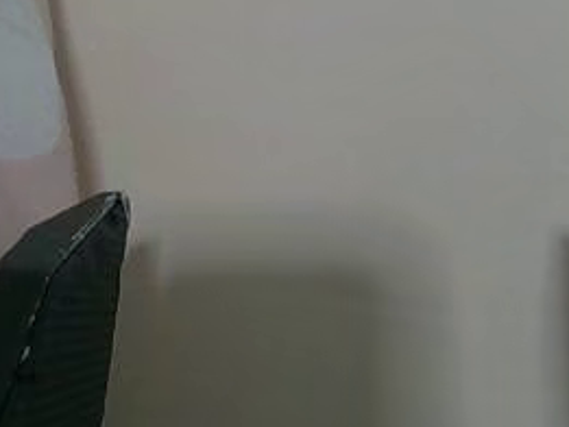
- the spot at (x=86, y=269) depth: 0.089 m
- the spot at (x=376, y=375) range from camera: 0.143 m
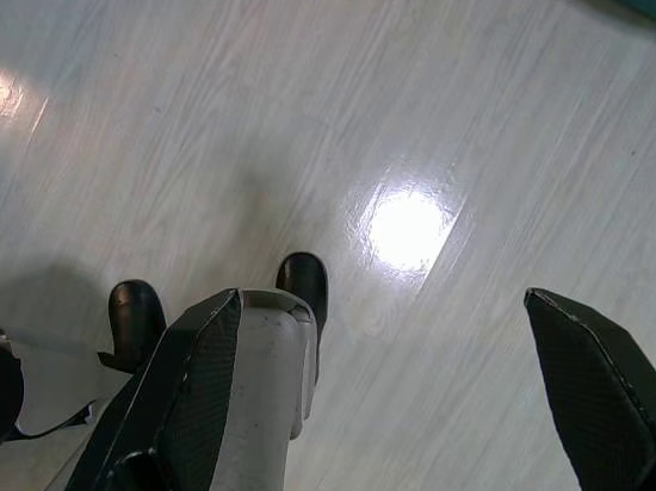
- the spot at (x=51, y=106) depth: 0.627 m
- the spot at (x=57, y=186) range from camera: 0.633 m
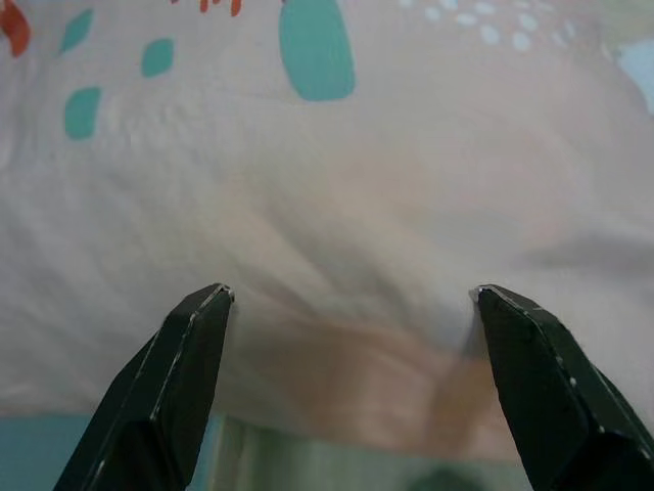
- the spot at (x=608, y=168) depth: 0.120 m
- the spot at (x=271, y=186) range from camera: 0.120 m
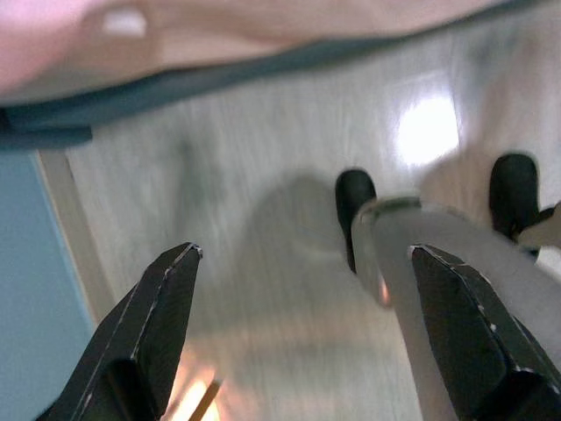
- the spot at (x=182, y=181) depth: 0.657 m
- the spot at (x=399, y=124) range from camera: 0.586 m
